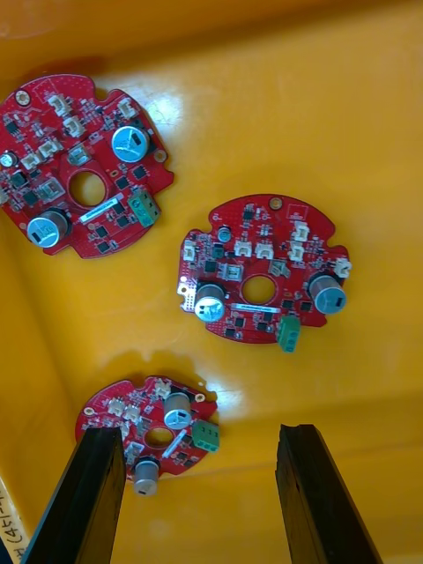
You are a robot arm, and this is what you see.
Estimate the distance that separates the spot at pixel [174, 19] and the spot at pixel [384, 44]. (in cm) 10.1 cm or so.
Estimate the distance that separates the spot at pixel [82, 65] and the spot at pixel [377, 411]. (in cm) 26.8 cm or so.
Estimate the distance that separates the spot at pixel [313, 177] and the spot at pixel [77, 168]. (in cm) 12.4 cm or so.
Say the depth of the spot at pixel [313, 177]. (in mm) 184 mm, roughly.
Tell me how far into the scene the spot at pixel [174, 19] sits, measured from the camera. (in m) Estimated at 0.152 m.
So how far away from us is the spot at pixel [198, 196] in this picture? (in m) It's about 0.189 m away.
